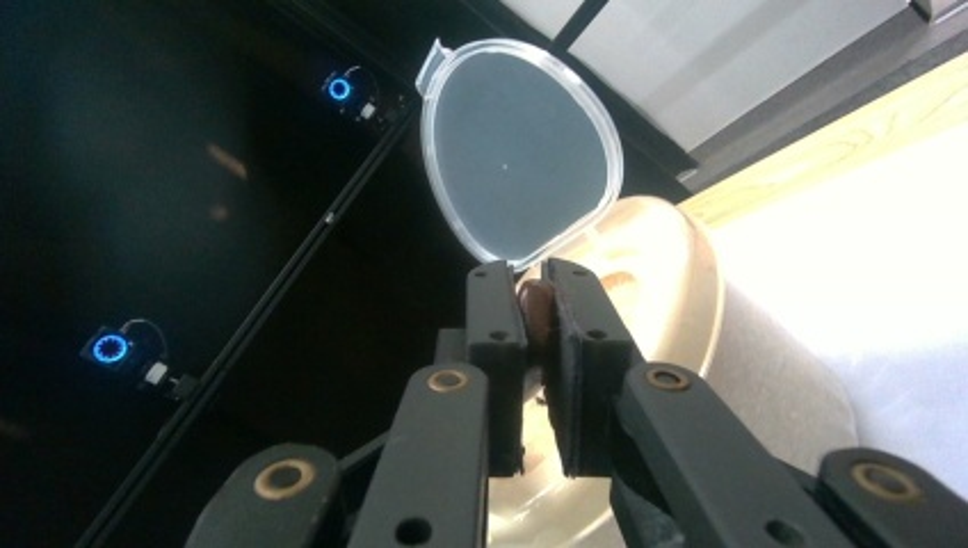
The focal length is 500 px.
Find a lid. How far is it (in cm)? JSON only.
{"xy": [521, 149], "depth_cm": 28.5}
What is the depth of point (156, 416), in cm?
108.1
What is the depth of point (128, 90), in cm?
121.6
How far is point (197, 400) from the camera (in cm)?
110.7
